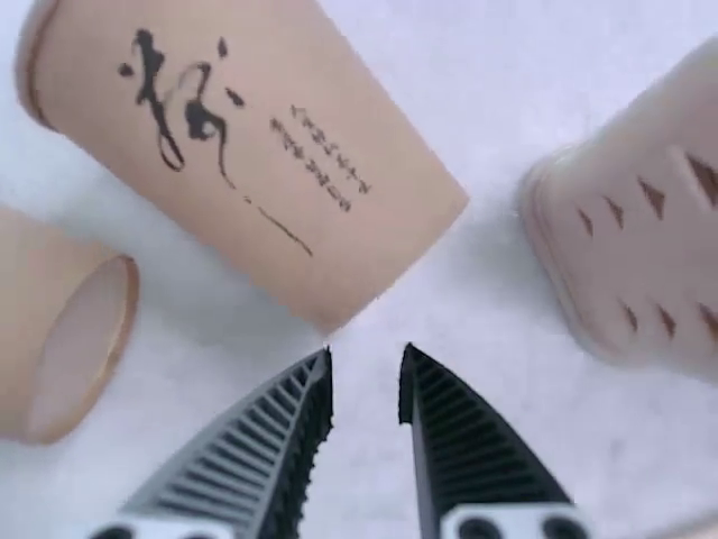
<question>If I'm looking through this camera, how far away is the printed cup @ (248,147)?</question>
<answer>Maybe 4.1 in.</answer>
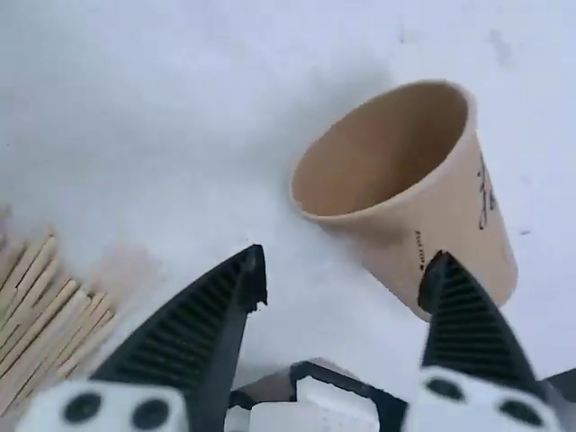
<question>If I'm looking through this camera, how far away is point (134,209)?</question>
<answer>Maybe 8.3 in.</answer>
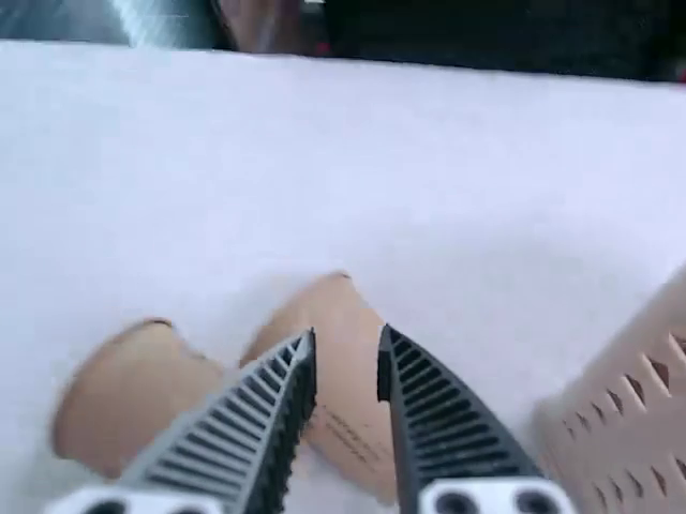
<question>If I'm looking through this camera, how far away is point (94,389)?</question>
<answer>Maybe 7.3 in.</answer>
